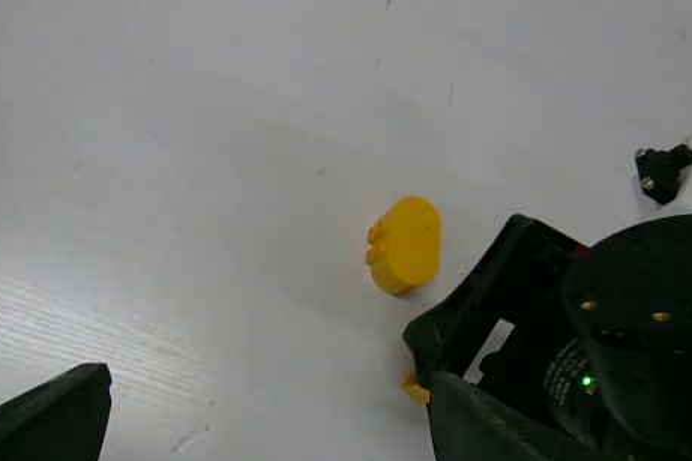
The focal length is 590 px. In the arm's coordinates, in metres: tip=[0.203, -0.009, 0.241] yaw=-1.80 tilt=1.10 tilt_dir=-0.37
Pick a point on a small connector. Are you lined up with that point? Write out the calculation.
Small connector: at (664, 170)
Where the gripper would land, going straight down: (186, 414)
Error right in the image ~ 0.195 m
Error up in the image ~ 0.105 m
Image right, in the arm's axes = (cos(yaw), sin(yaw)) = (cos(-1.80), sin(-1.80)) = (-0.227, -0.974)
Image up, in the arm's axes = (-sin(yaw), cos(yaw)) = (0.974, -0.227)
Move = error right * image right + error up * image up = 0.195 * (-0.227, -0.974) + 0.105 * (0.974, -0.227) = (0.058, -0.214) m
New position = tip + move = (0.203, -0.009) + (0.058, -0.214) = (0.261, -0.223) m
Distance to move = sqrt(0.058**2 + (-0.214)**2) = 0.222 m
Lined up (within 0.02 m)? 0.222 >= 0.02, so no
